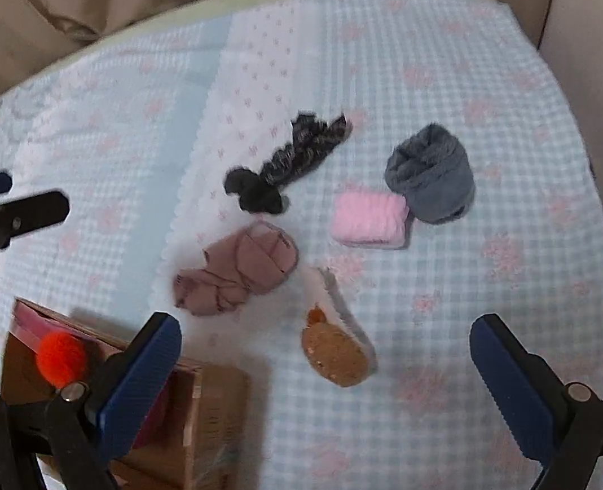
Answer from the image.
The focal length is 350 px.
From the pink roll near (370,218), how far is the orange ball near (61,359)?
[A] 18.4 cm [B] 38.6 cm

B

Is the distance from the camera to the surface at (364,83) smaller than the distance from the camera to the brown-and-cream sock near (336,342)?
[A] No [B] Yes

A

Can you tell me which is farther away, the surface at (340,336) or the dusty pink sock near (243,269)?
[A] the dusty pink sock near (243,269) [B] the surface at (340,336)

A

